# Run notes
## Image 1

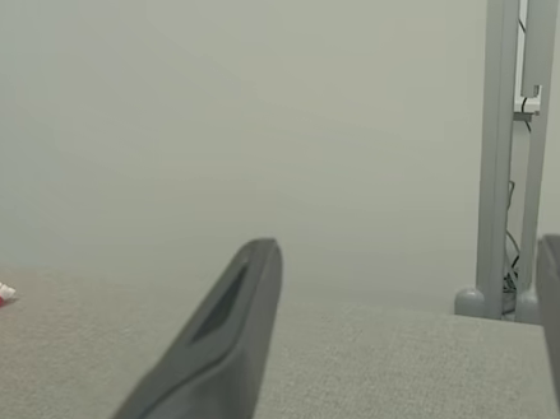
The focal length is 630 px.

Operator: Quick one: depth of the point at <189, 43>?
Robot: 83.9 centimetres.
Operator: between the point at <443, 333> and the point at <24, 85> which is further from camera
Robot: The point at <24, 85>.
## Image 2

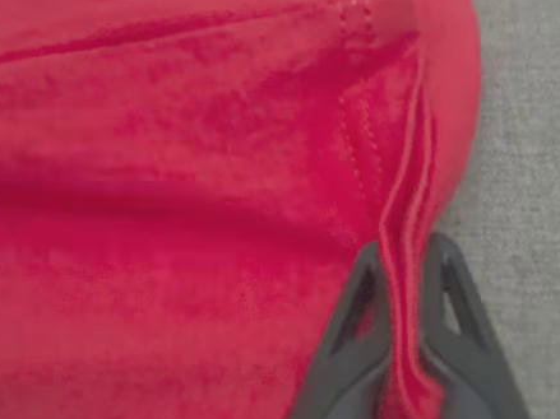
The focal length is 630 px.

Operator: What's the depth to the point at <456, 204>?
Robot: 11.4 centimetres.
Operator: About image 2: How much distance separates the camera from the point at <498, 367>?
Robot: 7.2 centimetres.
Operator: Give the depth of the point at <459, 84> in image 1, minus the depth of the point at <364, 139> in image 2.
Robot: 58.6 centimetres.
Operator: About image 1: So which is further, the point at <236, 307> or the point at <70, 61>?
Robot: The point at <70, 61>.
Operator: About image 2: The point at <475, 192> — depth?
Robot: 11.5 centimetres.
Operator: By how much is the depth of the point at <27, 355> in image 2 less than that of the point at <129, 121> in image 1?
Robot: 81.5 centimetres.
